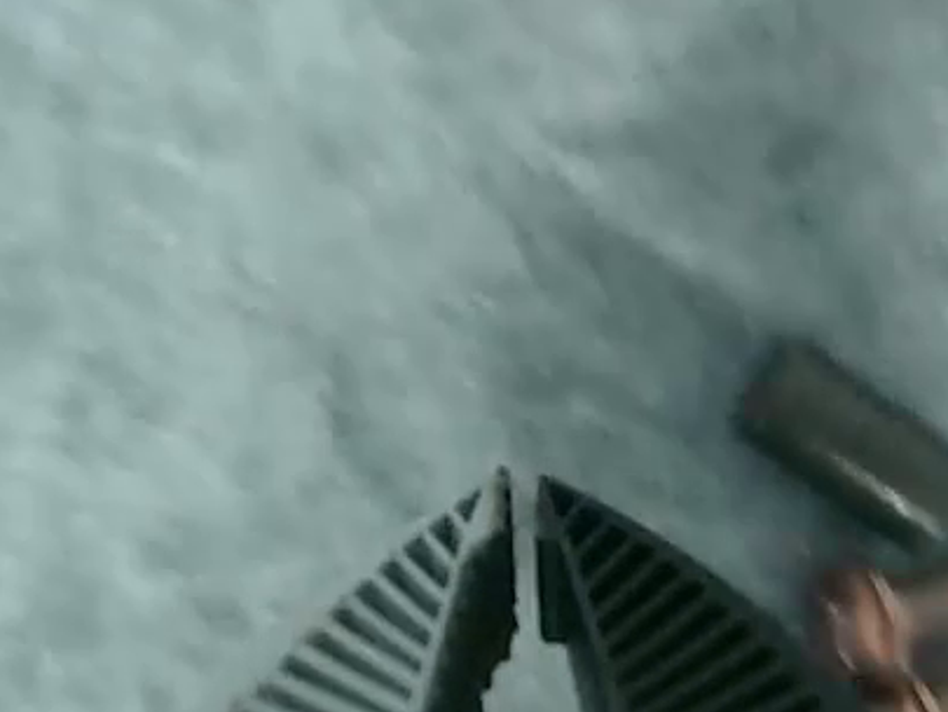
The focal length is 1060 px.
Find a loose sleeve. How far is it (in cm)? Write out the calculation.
Position in the image: (855, 441)
Opposite edges: (823, 493), (890, 397)
Apparent size = sqrt((890 - 823)**2 + (493 - 397)**2) = 117 px
Actual size ~ 1.8 cm
Distance from the camera = focal length * actual size / apparent size = 1060 * 1.8 / 117 = 16.3 cm
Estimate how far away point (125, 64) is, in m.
0.16
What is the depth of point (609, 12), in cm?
16.0
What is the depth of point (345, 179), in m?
0.16
